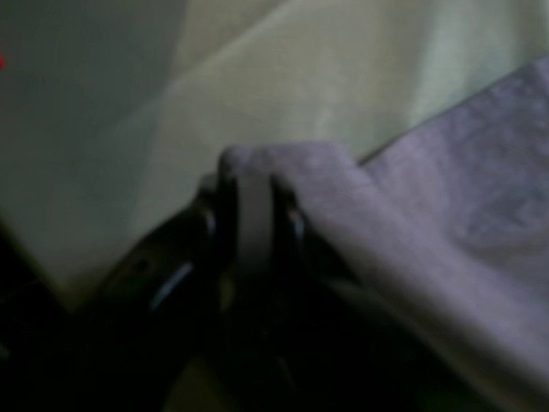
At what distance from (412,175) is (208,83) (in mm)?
111

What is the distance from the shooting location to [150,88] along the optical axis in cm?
20.2

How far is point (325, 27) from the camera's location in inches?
9.19

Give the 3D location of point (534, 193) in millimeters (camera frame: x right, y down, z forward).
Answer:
(134, -6, 233)

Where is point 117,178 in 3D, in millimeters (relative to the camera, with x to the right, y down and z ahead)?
(-71, -12, 187)

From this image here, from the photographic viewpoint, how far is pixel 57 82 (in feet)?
0.631

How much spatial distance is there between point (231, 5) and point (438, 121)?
4.86 inches

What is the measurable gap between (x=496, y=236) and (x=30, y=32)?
24.8 cm

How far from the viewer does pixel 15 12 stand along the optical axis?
7.73 inches

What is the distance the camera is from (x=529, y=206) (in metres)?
0.231

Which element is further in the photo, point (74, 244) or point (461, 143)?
point (461, 143)

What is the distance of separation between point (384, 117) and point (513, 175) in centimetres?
7.4

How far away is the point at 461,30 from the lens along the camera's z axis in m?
0.253

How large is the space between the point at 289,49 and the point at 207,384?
0.167 m

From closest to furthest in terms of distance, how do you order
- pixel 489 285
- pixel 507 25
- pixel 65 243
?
pixel 65 243
pixel 489 285
pixel 507 25

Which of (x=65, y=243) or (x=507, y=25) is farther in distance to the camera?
(x=507, y=25)

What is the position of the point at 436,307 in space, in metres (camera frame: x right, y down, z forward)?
(0.069, 0.044, 0.188)

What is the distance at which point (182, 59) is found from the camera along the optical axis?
0.210 metres

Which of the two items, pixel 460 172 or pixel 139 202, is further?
pixel 460 172

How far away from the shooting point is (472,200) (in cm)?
22.5

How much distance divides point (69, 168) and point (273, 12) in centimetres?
13.2

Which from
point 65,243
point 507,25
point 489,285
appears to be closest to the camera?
point 65,243

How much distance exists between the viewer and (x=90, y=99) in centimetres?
19.4
